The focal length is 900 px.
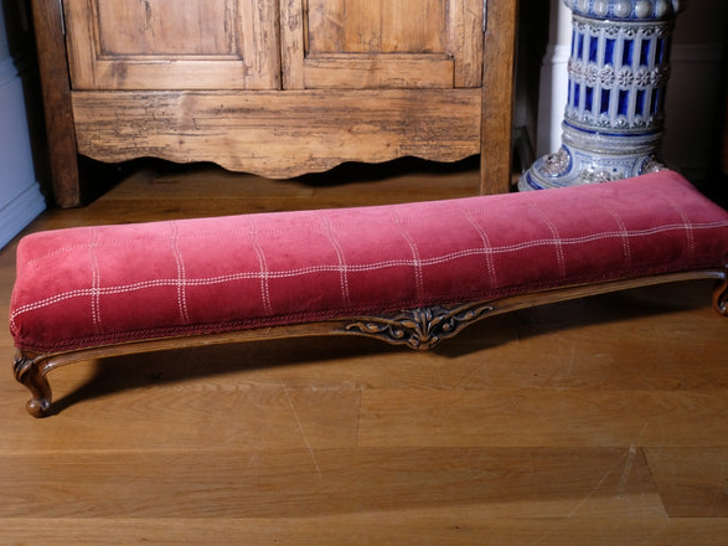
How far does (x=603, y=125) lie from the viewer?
2.33 m

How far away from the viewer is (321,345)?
1.86 m

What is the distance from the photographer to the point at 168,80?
2.48m

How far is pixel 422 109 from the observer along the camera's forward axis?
2482 millimetres

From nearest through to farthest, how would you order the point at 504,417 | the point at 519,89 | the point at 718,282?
1. the point at 504,417
2. the point at 718,282
3. the point at 519,89

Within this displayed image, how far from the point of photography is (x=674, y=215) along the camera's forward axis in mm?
1827

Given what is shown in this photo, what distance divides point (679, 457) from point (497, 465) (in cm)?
30

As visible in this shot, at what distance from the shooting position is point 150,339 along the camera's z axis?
1.62 meters

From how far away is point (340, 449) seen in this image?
1501 mm

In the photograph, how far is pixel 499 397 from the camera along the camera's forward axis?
1.64 meters

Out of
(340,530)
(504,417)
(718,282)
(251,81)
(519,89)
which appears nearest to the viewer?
(340,530)

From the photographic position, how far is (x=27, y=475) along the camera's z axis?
1.46 m

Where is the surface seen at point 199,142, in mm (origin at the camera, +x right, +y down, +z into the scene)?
(-459, -365, 2534)

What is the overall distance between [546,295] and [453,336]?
0.21 m

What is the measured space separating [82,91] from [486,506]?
5.66 feet

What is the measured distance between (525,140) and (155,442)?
6.21 feet

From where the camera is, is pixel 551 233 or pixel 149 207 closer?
pixel 551 233

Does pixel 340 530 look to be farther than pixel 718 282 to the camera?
No

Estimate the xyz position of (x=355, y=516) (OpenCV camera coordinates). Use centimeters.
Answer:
(-1, 36, 134)

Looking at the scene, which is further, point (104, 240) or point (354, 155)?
point (354, 155)

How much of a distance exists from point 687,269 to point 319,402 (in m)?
0.81

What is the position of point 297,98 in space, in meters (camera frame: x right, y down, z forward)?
(-0.18, -0.48, 2.48)

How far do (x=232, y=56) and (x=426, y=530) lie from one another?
5.11ft
